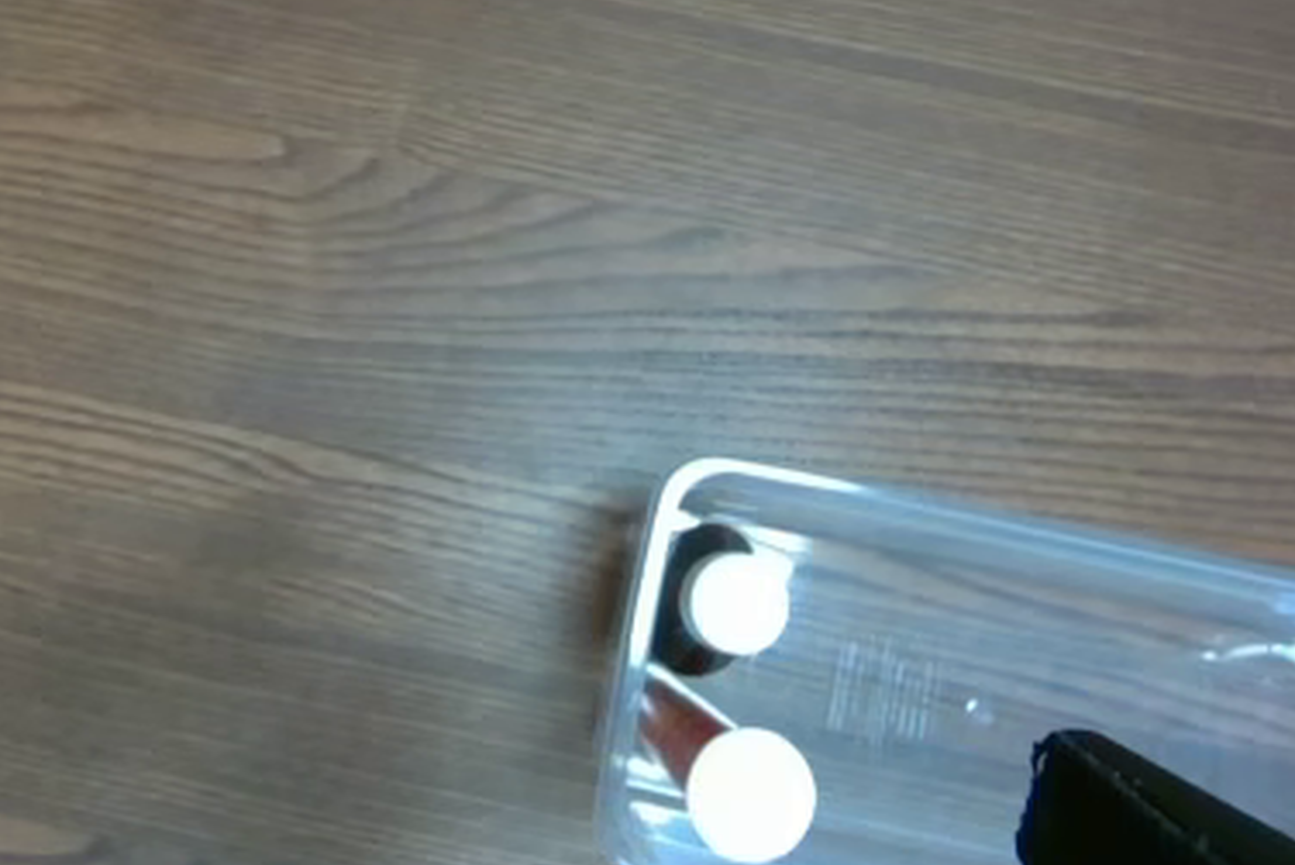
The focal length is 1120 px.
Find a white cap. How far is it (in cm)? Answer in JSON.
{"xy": [752, 790], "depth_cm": 29.6}
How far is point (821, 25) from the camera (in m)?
0.486
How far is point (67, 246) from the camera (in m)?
0.453
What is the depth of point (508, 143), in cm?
47.0
